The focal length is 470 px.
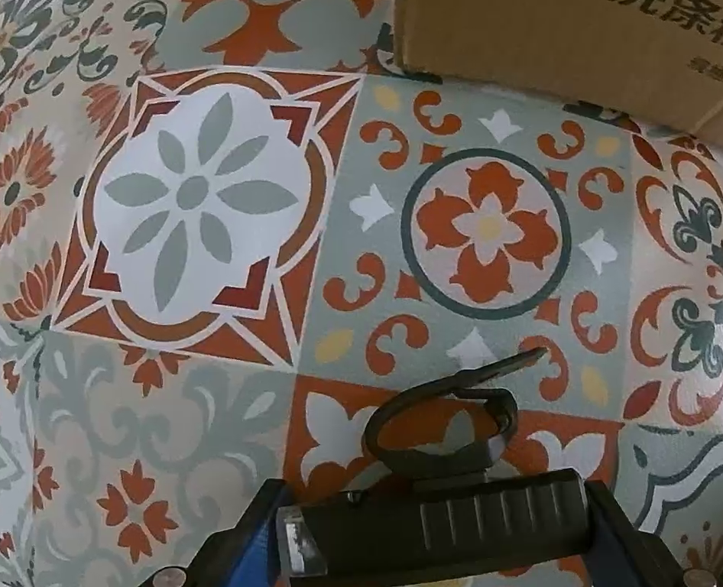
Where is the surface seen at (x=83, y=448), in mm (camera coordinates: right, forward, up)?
(-91, 125, -44)

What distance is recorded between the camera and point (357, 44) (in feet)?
0.495

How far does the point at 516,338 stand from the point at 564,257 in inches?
1.15

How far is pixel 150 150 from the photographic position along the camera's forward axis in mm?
147

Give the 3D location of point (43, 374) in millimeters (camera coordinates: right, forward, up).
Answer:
(-110, 132, -22)

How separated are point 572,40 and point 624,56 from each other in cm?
1.6

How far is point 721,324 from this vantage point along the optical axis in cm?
11.9

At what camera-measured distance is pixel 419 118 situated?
14.1cm

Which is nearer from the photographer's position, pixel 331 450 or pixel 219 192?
pixel 331 450

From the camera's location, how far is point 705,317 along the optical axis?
0.120 m

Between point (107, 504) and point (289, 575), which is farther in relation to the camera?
point (107, 504)

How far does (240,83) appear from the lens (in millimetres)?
150

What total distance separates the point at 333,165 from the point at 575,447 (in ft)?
0.354

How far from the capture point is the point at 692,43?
0.294 feet

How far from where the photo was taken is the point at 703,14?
0.259ft

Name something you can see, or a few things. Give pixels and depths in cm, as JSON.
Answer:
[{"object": "patterned tile-print mat", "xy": [194, 207], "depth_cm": 14.0}, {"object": "rubber mounting strap", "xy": [439, 413], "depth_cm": 12.0}, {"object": "black bike light", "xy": [439, 531], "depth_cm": 8.9}]

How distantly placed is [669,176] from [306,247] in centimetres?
12.1

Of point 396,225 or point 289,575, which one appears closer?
point 289,575
